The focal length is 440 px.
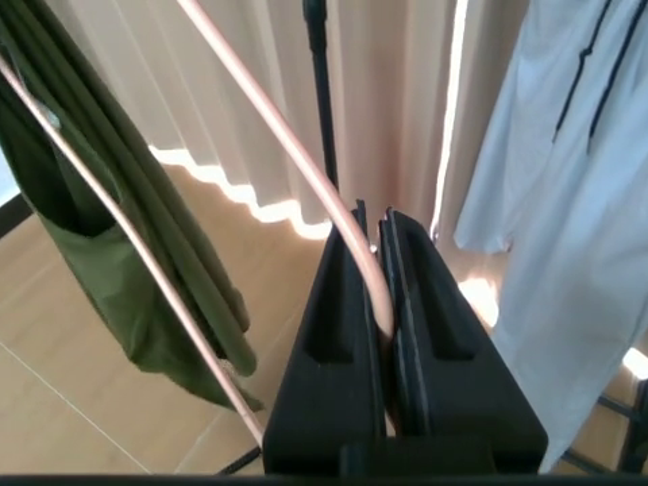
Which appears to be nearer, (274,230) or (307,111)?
(307,111)

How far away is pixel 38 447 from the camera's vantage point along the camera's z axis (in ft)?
3.70

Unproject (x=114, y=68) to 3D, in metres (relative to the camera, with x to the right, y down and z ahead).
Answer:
(-0.552, -0.461, 1.173)

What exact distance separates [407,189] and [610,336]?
630mm

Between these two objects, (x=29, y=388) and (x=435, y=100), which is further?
(x=29, y=388)

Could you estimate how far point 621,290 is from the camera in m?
0.38

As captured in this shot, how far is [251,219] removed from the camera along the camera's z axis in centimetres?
142.7

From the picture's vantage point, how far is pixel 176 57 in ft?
3.50

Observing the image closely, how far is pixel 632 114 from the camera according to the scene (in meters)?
0.34

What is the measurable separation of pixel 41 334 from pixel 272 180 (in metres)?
0.82

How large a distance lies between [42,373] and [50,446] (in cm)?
21.8

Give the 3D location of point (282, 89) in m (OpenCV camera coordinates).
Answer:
(-0.089, -0.331, 0.953)

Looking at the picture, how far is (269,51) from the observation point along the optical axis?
2.979ft

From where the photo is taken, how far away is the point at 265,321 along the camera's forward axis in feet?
4.01

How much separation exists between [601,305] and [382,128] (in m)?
0.60

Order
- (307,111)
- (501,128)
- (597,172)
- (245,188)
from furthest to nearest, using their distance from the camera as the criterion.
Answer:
(245,188) > (307,111) > (501,128) > (597,172)

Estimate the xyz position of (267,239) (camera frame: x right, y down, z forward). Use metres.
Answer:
(-0.173, -0.010, 1.374)

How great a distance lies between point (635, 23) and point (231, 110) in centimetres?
88.9

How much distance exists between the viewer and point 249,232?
4.586 feet

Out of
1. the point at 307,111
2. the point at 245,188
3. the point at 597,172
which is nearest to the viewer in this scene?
the point at 597,172

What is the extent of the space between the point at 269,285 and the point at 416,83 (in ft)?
2.39

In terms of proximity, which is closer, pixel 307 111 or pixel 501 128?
pixel 501 128

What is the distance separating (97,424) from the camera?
1.14 meters
